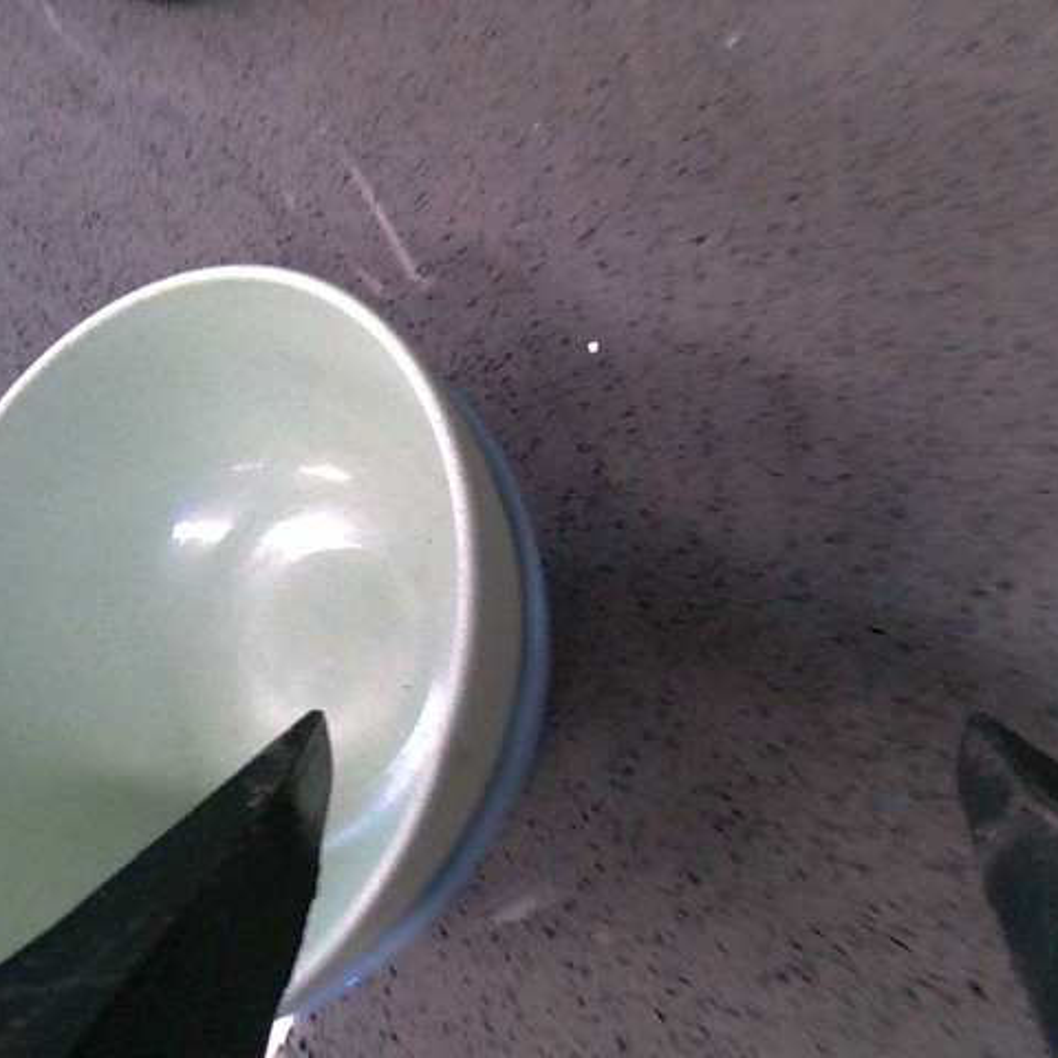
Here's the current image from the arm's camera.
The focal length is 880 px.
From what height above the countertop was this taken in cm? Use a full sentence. The camera is 19.5 centimetres above the countertop.
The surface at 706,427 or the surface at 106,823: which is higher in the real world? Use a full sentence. The one that's higher is the surface at 106,823.
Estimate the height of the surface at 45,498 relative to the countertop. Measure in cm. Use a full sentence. Relative to the countertop, the height of the surface at 45,498 is 5.4 centimetres.
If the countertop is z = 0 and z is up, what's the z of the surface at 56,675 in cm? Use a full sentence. The surface at 56,675 is 3.9 centimetres above the countertop.
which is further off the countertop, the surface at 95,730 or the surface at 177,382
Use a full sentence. Of the surface at 95,730 and the surface at 177,382, the surface at 177,382 is higher.
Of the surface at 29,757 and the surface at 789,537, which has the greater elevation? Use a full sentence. Of the surface at 29,757 and the surface at 789,537, the surface at 29,757 is higher.
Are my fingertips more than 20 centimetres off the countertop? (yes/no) No.
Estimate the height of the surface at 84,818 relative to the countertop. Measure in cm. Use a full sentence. Measured up from the countertop, the surface at 84,818 is at 3.6 centimetres.
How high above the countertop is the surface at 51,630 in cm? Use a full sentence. Relative to the countertop, the height of the surface at 51,630 is 4.2 centimetres.
